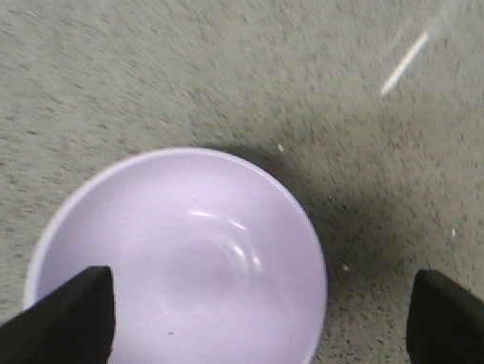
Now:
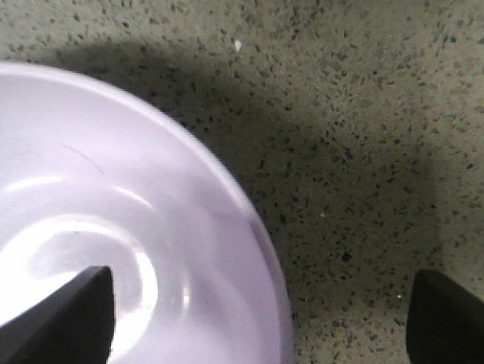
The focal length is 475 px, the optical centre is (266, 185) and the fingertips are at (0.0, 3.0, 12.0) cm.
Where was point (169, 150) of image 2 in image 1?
[258, 189]
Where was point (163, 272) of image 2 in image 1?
[250, 269]
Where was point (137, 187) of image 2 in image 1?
[236, 217]
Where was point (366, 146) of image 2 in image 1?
[354, 202]
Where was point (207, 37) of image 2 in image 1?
[263, 144]
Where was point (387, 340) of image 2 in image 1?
[374, 320]
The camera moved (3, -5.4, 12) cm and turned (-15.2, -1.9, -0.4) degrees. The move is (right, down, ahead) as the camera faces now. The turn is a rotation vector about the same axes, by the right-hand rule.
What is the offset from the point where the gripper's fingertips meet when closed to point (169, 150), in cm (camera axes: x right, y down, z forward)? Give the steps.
Same point in image 1: (258, 189)
Lens distortion: small
Corrected for the turn = (258, 189) rotated by (15.2, 1.9, 0.4) degrees = (274, 60)
Shift in x = 274 − 169 = 105 px
Pixels from centre = 274 − 266 = 8 px
Depth = (focal length × move right − pixels from centre × move ahead) / shift = (475 × 3 − 8 × 12) / 105 = (1425 − 96) / 105 = 1329 / 105 = 12.7 cm
Right of the camera = (x − centre x) × depth / focal length = (169 − 266) × 12.7 / 475 = -2.6 cm
Down from the camera = (y − centre y) × depth / focal length = (150 − 185) × 12.7 / 475 = -0.9 cm
From the fingertips = (right, down, depth) − fingertips = (-2.6, -0.9, 12.7) − (0.0, 3.0, 12.0) = (-2.6, -3.9, 0.7) cm
Between the fingers? no
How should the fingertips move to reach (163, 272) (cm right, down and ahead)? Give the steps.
Same point in image 1: (250, 269)
Lens distortion: small
Corrected for the turn = (250, 269) rotated by (15.2, 1.9, 0.4) degrees = (266, 142)
Shift in y = 142 − 272 = -130 px
Pixels from centre = 142 − 185 = -43 px
Depth = (focal length × move down − pixels from centre × move ahead) / shift = (475 × (-5.4) − (-43) × 12) / (-130) = (-2565 − (-516)) / (-130) = -2049 / (-130) = 15.8 cm
Right of the camera = (x − centre x) × depth / focal length = (163 − 266) × 15.8 / 475 = -3.4 cm
Down from the camera = (y − centre y) × depth / focal length = (272 − 185) × 15.8 / 475 = 2.9 cm
From the fingertips = (right, down, depth) − fingertips = (-3.4, 2.9, 15.8) − (0.0, 3.0, 12.0) = (-3.4, -0.1, 3.8) cm
Between the fingers? no
